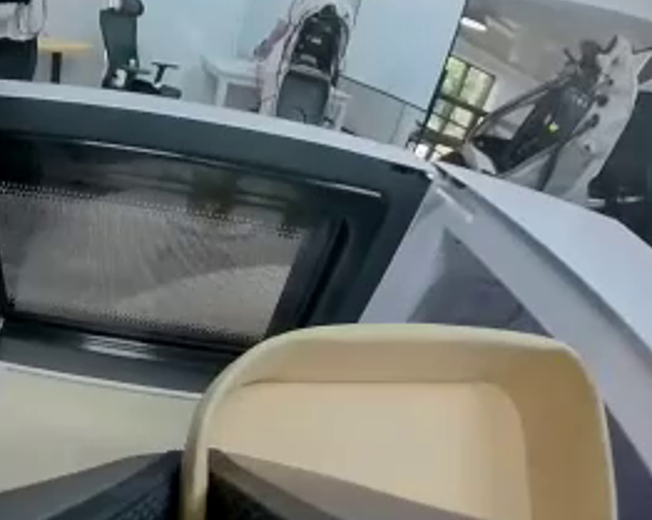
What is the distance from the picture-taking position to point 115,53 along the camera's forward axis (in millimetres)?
2643

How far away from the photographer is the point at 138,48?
283.3cm

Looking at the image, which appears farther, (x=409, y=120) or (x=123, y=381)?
(x=409, y=120)

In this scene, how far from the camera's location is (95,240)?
23.5cm

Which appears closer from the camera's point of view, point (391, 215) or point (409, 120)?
point (391, 215)

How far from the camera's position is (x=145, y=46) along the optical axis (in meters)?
2.852

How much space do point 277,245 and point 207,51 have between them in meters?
3.570

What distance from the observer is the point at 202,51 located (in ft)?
10.184

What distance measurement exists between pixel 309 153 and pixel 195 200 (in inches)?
3.13

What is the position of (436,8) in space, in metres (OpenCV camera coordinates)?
(0.897, -1.793, 2.592)

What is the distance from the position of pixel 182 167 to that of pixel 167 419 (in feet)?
0.767

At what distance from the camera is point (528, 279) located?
0.677 ft

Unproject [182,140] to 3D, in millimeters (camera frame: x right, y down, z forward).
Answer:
(-78, -70, 199)

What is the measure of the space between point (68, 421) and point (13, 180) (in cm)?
21.2

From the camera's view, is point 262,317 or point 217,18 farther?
point 217,18

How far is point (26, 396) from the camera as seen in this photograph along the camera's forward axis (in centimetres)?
25.1

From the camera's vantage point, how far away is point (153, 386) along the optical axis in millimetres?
316

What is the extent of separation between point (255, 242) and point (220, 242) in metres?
0.025

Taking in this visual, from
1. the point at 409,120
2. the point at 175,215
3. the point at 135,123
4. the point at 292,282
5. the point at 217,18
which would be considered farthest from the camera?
the point at 409,120

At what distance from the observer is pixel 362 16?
3.241 metres

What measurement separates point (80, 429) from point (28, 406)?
2.12 inches

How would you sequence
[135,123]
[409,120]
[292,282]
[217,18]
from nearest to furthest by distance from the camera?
[135,123]
[292,282]
[217,18]
[409,120]

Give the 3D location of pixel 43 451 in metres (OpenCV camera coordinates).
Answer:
(-0.218, 0.160, 0.226)
